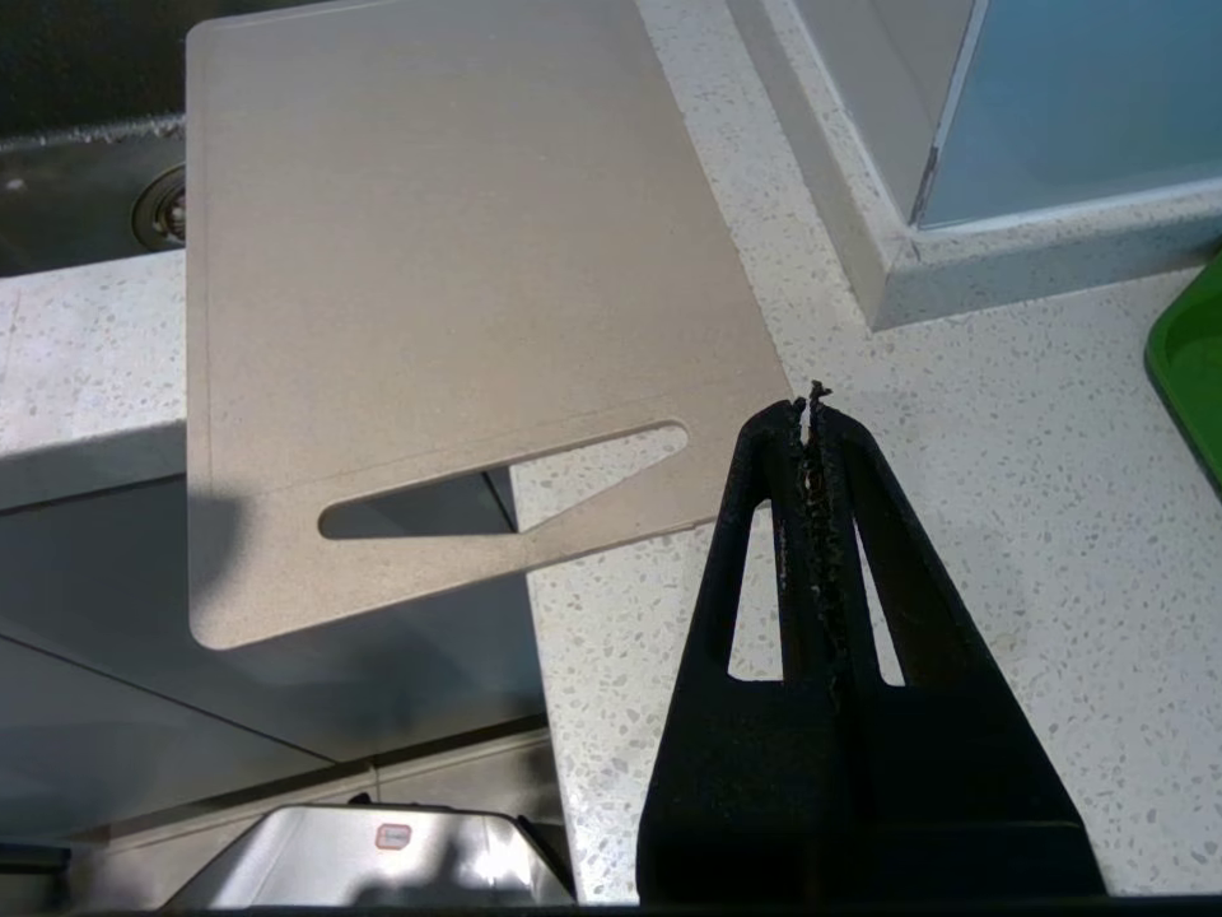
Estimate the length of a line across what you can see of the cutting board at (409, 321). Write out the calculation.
Actual size ≈ 26.4 cm
Edge pixels: (185, 326), (762, 315)
Size in pixels = √((762 - 185)² + (326 - 315)²) = 577 px
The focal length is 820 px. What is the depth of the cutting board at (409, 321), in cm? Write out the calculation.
Depth = focal length × actual size / size in pixels = 820 × 26.4 / 577 = 37.5 cm
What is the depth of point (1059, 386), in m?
0.361
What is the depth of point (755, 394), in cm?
35.2
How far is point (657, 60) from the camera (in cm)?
45.6
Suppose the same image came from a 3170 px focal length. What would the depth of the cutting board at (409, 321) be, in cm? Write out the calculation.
Depth = focal length × actual size / size in pixels = 3170 × 26.4 / 577 = 145.0 cm
